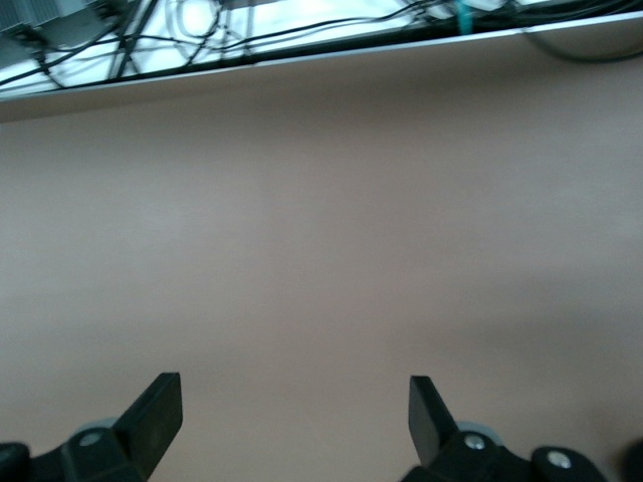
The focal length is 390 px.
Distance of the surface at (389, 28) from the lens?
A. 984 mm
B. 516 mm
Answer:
B
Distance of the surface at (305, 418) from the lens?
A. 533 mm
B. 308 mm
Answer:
A
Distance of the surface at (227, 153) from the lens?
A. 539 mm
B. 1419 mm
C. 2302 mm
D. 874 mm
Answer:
A
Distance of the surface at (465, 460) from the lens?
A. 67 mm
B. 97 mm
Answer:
B
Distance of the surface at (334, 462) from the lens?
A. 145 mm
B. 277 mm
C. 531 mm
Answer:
C
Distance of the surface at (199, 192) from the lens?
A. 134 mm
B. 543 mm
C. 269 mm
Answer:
B
